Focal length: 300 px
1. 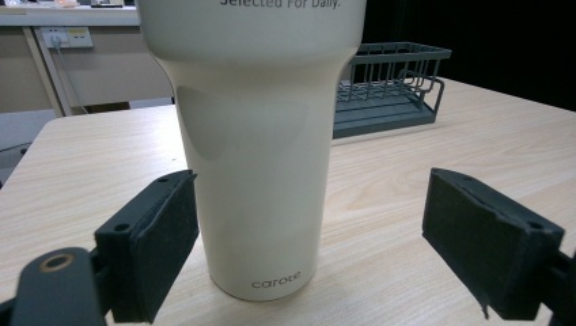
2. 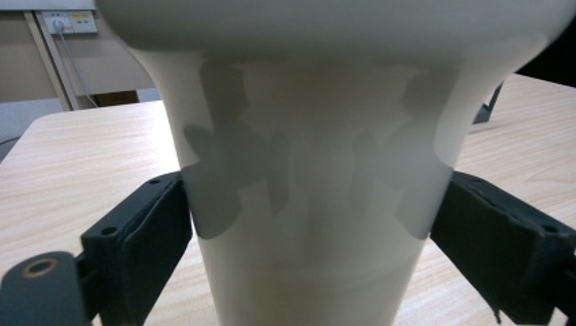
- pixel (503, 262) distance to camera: 0.070 meters
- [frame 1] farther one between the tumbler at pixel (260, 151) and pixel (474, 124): pixel (474, 124)
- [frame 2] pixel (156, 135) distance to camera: 0.353 meters
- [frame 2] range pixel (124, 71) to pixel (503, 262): 1.690 meters
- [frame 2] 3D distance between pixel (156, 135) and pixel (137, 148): 0.035 meters
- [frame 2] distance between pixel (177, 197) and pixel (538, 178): 0.349 meters
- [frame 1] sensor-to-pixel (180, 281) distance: 0.197 meters
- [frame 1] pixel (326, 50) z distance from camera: 0.109 meters
